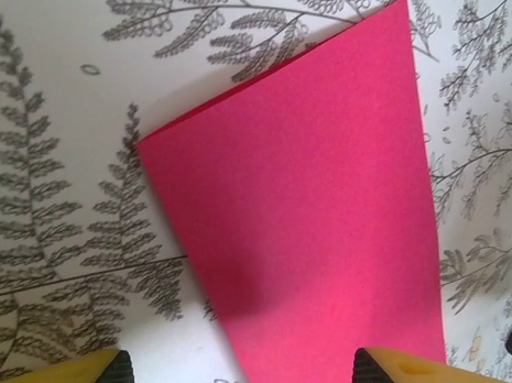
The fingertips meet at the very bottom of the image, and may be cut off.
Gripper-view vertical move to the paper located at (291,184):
up
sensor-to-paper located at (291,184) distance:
11.1cm
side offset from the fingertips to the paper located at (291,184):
right 1.3cm
